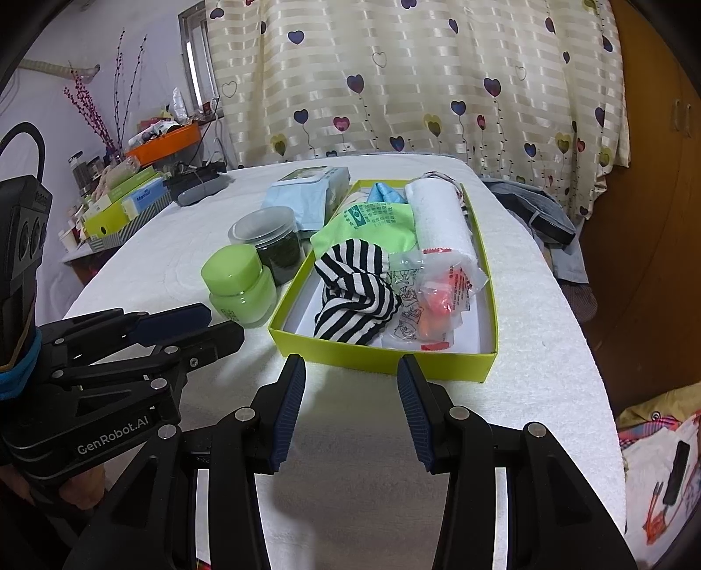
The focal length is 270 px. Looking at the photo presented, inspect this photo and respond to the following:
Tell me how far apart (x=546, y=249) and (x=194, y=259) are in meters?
0.751

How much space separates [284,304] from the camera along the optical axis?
7.91 inches

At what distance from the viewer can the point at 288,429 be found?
0.085 m

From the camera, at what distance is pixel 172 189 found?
510 mm

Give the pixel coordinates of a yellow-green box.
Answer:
(386, 353)

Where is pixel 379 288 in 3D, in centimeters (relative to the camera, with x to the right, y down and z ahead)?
(1.9, -0.3, 16.4)

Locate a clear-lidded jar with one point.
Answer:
[272,236]

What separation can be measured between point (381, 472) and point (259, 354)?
0.422 ft

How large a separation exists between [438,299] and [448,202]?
0.095m

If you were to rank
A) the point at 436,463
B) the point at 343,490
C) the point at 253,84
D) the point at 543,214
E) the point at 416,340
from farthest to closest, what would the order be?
1. the point at 253,84
2. the point at 543,214
3. the point at 416,340
4. the point at 343,490
5. the point at 436,463

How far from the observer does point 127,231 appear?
501 millimetres

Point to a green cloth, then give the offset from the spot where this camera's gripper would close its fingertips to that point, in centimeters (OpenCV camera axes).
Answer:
(373, 223), offset (1.9, -9.4, 8.5)

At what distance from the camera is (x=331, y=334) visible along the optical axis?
0.174 meters

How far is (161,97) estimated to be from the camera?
2.095 ft

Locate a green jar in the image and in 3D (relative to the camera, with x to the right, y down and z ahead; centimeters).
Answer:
(241, 285), at (-8.3, -0.6, 19.7)

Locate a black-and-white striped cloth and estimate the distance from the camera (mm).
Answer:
(355, 293), 165 mm

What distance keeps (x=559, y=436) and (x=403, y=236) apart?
196 mm

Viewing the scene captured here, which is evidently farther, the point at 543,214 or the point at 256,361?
the point at 543,214

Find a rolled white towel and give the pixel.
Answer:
(440, 219)

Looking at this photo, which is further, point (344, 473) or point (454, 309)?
point (454, 309)

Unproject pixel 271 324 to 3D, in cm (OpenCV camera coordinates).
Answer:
(-5.3, 2.1, 18.2)

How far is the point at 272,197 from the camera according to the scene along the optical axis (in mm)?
290

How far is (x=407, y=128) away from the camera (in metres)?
0.669
